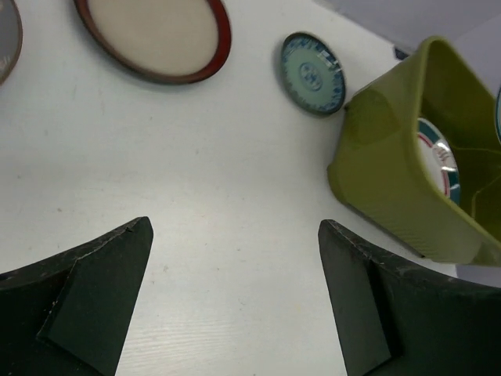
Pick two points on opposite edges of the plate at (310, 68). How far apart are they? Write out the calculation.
Actual size: about 14.9 cm
Edge pixels: (299, 32), (324, 114)
Size in the image = sqrt((324 - 299)^2 + (114 - 32)^2) = 86 px
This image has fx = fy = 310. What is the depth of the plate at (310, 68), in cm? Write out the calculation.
Distance from the camera = focal length * actual size / size in the image = 310 * 14.9 / 86 = 53.7 cm
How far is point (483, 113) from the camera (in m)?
0.554
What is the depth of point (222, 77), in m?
0.445
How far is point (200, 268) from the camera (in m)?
0.371
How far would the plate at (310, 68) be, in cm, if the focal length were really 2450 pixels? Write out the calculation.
Distance from the camera = focal length * actual size / size in the image = 2450 * 14.9 / 86 = 424.5 cm
